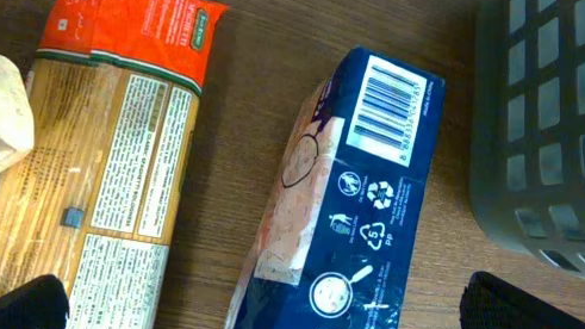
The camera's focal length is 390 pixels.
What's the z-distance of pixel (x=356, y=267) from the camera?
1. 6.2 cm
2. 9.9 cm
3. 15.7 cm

3

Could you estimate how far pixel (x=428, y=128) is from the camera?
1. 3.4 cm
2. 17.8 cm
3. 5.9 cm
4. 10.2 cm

2

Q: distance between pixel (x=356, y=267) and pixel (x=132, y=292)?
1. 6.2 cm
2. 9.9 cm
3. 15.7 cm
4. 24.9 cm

2

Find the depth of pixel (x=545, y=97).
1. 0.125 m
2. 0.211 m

2

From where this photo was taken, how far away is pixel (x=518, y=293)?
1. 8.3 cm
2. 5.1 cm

1

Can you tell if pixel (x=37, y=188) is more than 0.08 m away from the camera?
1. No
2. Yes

2

